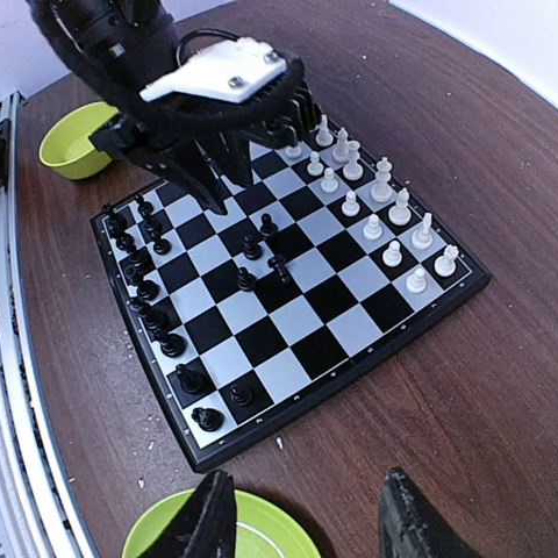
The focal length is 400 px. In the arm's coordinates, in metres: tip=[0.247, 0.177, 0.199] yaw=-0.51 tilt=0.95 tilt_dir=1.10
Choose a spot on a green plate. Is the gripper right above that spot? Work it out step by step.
Green plate: at (267, 534)
Going straight down, the gripper lands at: (320, 487)
Gap right in the picture: about -0.038 m
Gap up in the picture: about -0.035 m
Picture right, in the arm's axes = (cos(yaw), sin(yaw)) = (cos(-0.51), sin(-0.51)) = (0.873, -0.488)
Picture up, in the arm's axes = (-sin(yaw), cos(yaw)) = (0.488, 0.873)
Move = gap right * picture right + gap up * picture up = -0.038 * (0.873, -0.488) + (-0.035) * (0.488, 0.873) = (-0.050, -0.012) m
Target = tip + move = (0.247, 0.177) + (-0.050, -0.012) = (0.197, 0.165) m
Length of the move = sqrt((-0.050)^2 + (-0.012)^2) = 0.051 m
Lined up (within 0.02 m)? 0.051 >= 0.02, so no
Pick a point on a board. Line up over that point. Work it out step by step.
Board: at (297, 342)
Going straight down, the gripper lands at: (320, 487)
Gap right in the picture: about -0.015 m
Gap up in the picture: about 0.109 m
Picture right, in the arm's axes = (cos(yaw), sin(yaw)) = (cos(-0.51), sin(-0.51)) = (0.873, -0.488)
Picture up, in the arm's axes = (-sin(yaw), cos(yaw)) = (0.488, 0.873)
Move = gap right * picture right + gap up * picture up = -0.015 * (0.873, -0.488) + 0.109 * (0.488, 0.873) = (0.040, 0.102) m
Target = tip + move = (0.247, 0.177) + (0.040, 0.102) = (0.287, 0.279) m
Length of the move = sqrt(0.040^2 + 0.102^2) = 0.110 m
Lined up to begin with (within 0.02 m)? 0.110 >= 0.02, so no
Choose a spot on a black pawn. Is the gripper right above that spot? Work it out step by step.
Black pawn: at (252, 250)
Going straight down, the gripper lands at: (320, 487)
Gap right in the picture: about -0.051 m
Gap up in the picture: about 0.187 m
Picture right, in the arm's axes = (cos(yaw), sin(yaw)) = (cos(-0.51), sin(-0.51)) = (0.873, -0.488)
Picture up, in the arm's axes = (-sin(yaw), cos(yaw)) = (0.488, 0.873)
Move = gap right * picture right + gap up * picture up = -0.051 * (0.873, -0.488) + 0.187 * (0.488, 0.873) = (0.047, 0.188) m
Target = tip + move = (0.247, 0.177) + (0.047, 0.188) = (0.294, 0.365) m
Length of the move = sqrt(0.047^2 + 0.188^2) = 0.194 m
Lined up (within 0.02 m)? 0.194 >= 0.02, so no
